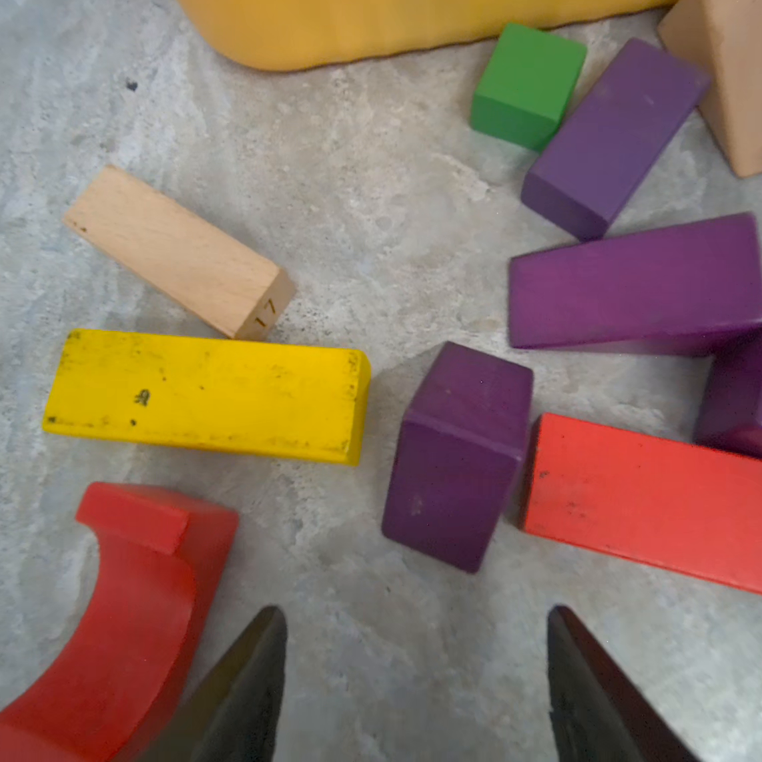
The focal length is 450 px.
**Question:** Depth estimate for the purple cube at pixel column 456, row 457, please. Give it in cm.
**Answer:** 10.7 centimetres.

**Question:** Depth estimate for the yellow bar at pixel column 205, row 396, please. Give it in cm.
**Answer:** 12.5 centimetres.

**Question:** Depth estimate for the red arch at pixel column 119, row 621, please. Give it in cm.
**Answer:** 11.3 centimetres.

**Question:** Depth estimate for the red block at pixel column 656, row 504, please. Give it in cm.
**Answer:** 11.0 centimetres.

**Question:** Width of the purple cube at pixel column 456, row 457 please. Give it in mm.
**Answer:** 30 millimetres.

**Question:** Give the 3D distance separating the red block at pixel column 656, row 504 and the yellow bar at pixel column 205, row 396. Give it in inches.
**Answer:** 4.8 inches.

